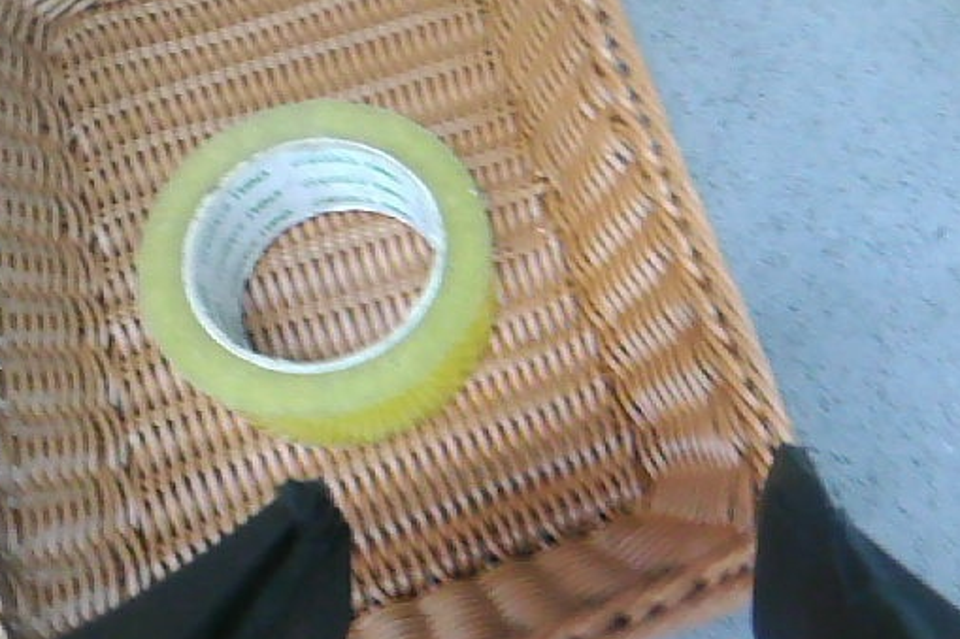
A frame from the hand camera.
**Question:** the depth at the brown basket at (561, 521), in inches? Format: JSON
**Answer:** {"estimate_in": 12.7}

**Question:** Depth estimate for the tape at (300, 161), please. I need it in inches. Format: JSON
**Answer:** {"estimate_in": 12.3}

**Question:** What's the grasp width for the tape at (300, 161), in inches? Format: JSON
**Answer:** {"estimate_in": 4.4}

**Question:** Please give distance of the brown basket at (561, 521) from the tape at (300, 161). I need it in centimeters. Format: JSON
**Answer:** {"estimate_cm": 15.1}

